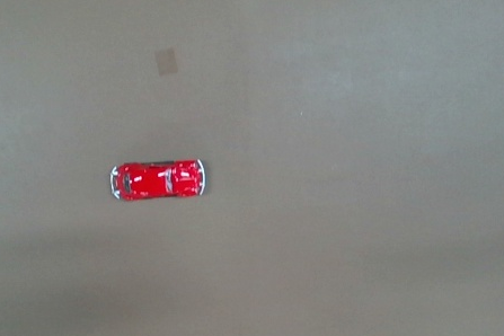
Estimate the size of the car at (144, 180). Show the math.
Actual size: about 11.9 cm
Endpoints: (110, 182), (204, 177)
Apparent size = sqrt((204 - 110)^2 + (182 - 177)^2) = 94 px
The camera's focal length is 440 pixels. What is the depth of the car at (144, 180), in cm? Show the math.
Distance = focal length * actual size / apparent size = 440 * 11.9 / 94 = 55.7 cm
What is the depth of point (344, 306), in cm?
57.7
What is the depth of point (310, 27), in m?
0.521
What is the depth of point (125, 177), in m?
0.540
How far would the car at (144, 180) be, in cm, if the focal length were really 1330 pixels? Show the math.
Distance = focal length * actual size / apparent size = 1330 * 11.9 / 94 = 168.4 cm
